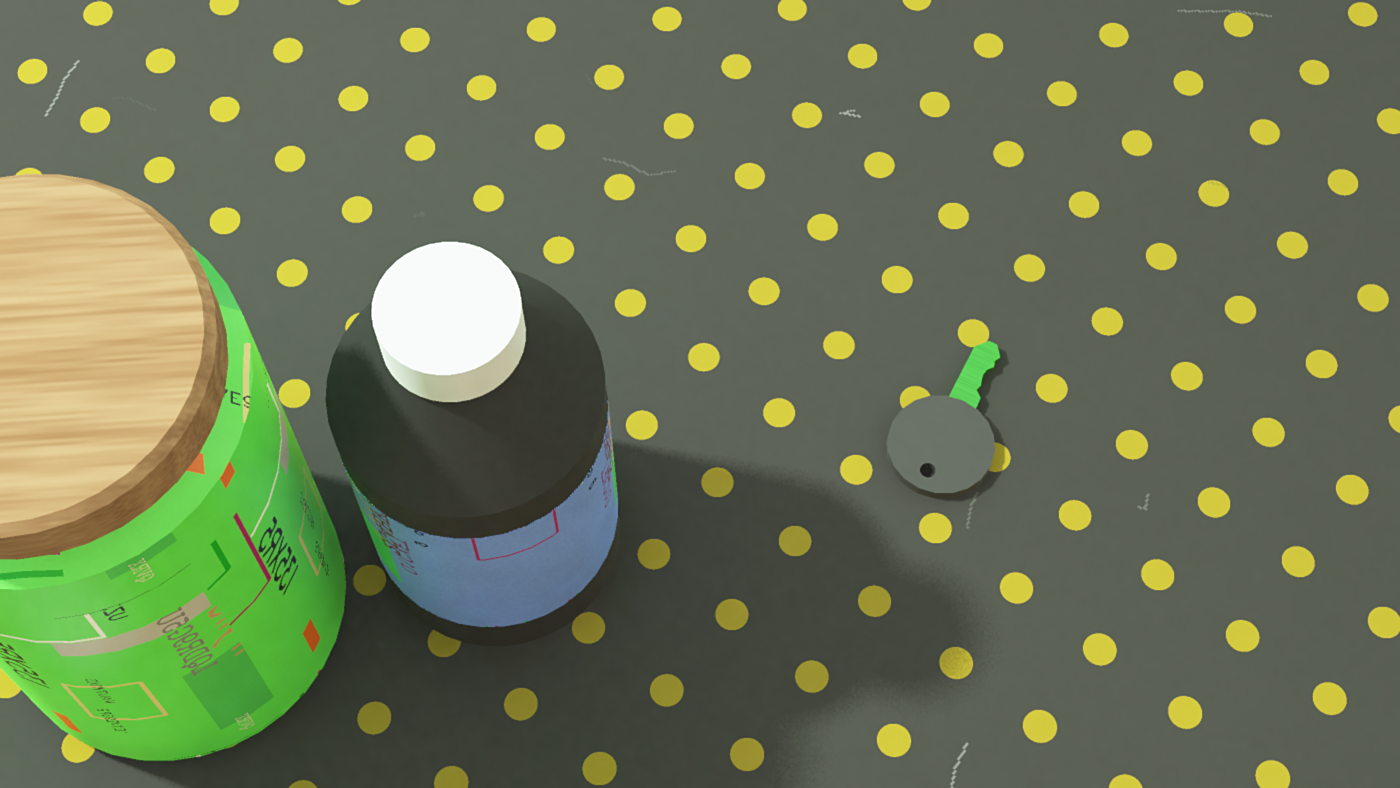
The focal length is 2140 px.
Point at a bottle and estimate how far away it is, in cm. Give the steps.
Pixel: (478, 445)
Opposite edges: (353, 489), (606, 396)
Size in pixels = √((606 - 353)² + (489 - 396)²) = 270 px
True size ≈ 5.8 cm
Depth = focal length × true size / size in pixels = 2140 × 5.8 / 270 = 46.0 cm
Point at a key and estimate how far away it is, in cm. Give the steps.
Pixel: (946, 435)
Opposite edges: (896, 416), (987, 421)
Size in pixels = √((987 - 896)² + (421 - 416)²) = 91 px
True size ≈ 2.3 cm
Depth = focal length × true size / size in pixels = 2140 × 2.3 / 91 = 54.1 cm
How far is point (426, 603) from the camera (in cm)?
51.3
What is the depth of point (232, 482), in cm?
42.0
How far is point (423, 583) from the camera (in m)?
0.499
